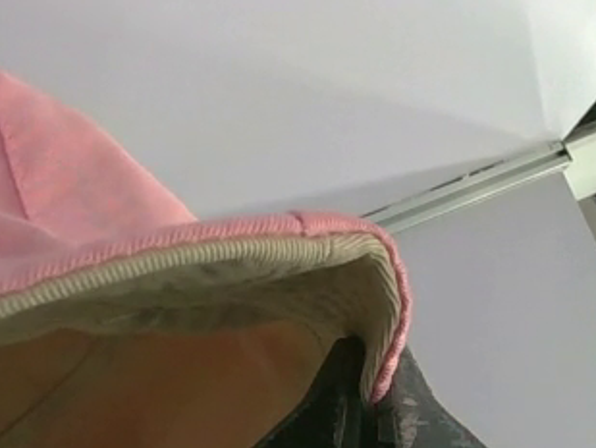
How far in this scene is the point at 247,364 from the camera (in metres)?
0.169

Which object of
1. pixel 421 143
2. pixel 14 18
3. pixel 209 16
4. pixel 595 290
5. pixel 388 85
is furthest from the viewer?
pixel 595 290

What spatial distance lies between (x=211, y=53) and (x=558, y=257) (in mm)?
629

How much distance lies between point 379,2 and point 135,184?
228mm

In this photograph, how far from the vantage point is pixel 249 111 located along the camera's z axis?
0.465 meters

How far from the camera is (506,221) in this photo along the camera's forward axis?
0.895 metres

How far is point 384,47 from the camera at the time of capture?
45.5cm

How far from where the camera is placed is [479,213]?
89.5 cm

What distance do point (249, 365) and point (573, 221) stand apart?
813 mm

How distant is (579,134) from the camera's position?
4.297ft

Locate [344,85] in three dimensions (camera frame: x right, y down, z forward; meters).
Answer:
(0.030, -0.088, 0.487)

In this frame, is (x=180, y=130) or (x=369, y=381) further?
(x=180, y=130)

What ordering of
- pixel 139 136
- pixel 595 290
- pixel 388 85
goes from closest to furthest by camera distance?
pixel 139 136, pixel 388 85, pixel 595 290

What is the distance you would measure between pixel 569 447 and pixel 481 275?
0.722 feet

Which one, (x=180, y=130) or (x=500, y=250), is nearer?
(x=180, y=130)

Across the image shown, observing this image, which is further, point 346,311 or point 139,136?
point 139,136

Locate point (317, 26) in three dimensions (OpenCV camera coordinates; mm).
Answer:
(11, -103, 400)

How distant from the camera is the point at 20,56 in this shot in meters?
0.326

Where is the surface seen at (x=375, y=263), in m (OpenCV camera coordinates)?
(0.012, 0.006, 0.115)

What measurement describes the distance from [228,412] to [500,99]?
53.8 cm

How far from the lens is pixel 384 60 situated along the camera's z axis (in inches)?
18.65

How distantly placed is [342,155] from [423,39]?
0.169 meters

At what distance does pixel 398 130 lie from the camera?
619 millimetres
